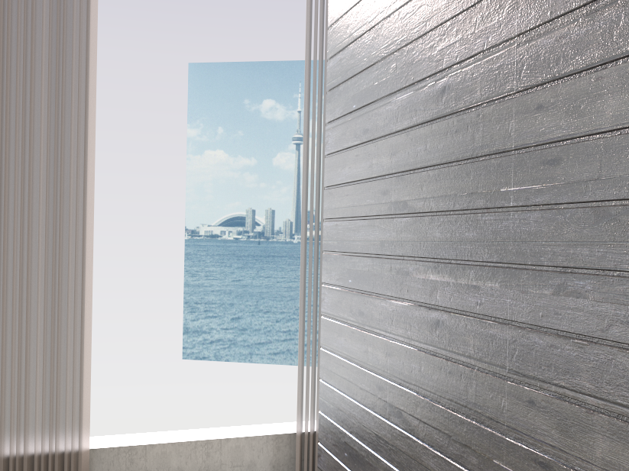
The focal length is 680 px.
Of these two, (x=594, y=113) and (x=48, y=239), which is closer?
(x=594, y=113)

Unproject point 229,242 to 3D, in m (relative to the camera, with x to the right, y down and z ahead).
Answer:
(-4.15, 0.34, 33.33)

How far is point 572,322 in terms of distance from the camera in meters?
1.29

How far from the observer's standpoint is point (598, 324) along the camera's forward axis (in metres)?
1.23

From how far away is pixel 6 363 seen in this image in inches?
108

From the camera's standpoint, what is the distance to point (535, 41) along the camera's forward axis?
4.69 feet

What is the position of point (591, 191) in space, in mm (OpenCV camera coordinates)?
(517, -83, 1254)

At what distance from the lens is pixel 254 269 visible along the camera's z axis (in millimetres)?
33078

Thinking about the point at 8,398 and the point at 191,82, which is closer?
the point at 8,398

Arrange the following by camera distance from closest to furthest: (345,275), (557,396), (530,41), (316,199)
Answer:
(557,396) < (530,41) < (345,275) < (316,199)

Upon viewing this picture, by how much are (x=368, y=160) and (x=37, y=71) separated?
1.47m

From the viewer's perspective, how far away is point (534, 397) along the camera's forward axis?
54.9 inches

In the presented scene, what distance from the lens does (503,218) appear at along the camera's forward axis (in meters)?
1.52

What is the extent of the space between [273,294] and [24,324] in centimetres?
3018

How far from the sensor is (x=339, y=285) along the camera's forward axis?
2497mm

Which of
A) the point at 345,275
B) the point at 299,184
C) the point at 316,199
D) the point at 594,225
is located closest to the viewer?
the point at 594,225

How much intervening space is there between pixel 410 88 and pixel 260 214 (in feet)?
102

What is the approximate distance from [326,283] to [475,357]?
1.09m

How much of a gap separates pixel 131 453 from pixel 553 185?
7.62ft

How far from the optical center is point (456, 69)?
1.74 meters

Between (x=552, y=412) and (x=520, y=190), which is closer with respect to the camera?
(x=552, y=412)

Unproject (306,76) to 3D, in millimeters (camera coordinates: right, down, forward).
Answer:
(-38, -734, 3147)

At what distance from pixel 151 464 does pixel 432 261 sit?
1.82 meters
